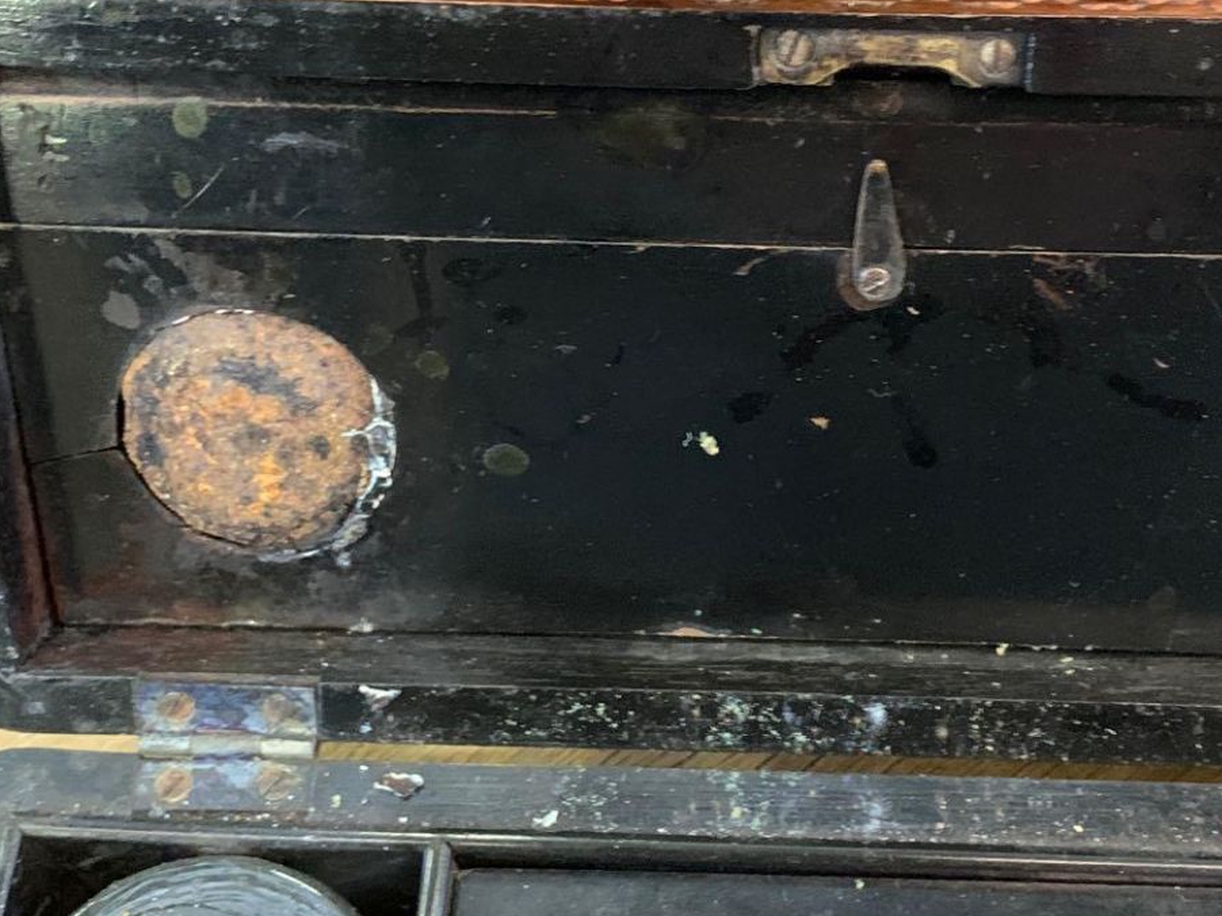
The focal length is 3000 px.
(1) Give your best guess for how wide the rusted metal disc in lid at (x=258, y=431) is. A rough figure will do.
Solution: 3 cm
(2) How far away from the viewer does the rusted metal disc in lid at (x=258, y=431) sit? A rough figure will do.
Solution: 32 cm
